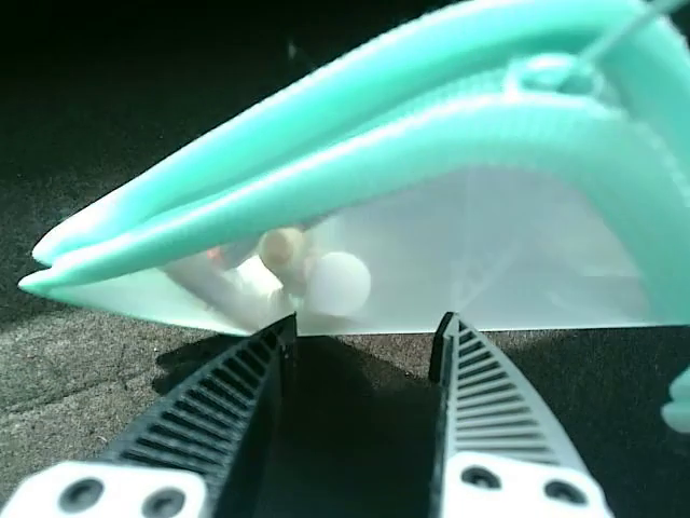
Work out how far point (460, 348) is from the camera's viewpoint. In millimetres, please. Format: JSON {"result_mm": 116}
If I drew a straight line from point (268, 357) to point (137, 503), how long would it be (millimetres)? Format: JSON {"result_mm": 48}
Point (268, 357) closer than point (447, 465)? Format: JSON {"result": false}
